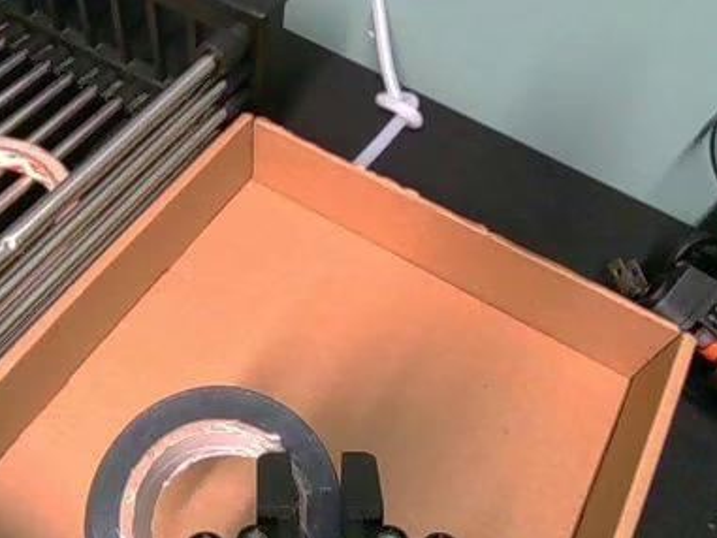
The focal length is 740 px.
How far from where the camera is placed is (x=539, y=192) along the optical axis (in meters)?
0.366

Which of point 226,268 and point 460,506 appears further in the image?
point 226,268

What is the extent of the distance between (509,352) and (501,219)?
0.071 metres

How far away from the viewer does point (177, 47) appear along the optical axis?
1.114 feet

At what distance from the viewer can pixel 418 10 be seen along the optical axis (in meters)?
0.372

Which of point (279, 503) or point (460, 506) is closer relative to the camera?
point (279, 503)

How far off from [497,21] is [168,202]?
180mm

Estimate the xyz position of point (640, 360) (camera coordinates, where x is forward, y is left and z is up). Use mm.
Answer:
(302, -110, -36)

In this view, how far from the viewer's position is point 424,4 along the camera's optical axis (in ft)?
1.205

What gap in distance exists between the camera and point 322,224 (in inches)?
13.33

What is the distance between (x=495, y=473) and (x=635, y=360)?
0.074 metres

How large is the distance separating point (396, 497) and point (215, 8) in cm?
20.2

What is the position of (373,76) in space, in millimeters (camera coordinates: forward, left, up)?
(401, -8, 105)

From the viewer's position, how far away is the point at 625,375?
312 millimetres

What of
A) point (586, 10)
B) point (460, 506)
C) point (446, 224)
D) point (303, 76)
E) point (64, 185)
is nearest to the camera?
point (64, 185)

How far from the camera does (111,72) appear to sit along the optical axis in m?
0.362

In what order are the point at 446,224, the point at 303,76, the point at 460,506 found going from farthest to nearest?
the point at 303,76
the point at 446,224
the point at 460,506

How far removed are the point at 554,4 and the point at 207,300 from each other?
0.657 ft

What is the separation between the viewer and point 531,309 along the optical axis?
313 millimetres

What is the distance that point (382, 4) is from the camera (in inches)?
14.93

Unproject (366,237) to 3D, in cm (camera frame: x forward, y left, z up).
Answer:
(33.5, -0.3, 1.4)

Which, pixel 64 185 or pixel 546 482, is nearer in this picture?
pixel 64 185

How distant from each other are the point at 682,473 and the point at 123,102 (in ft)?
0.963
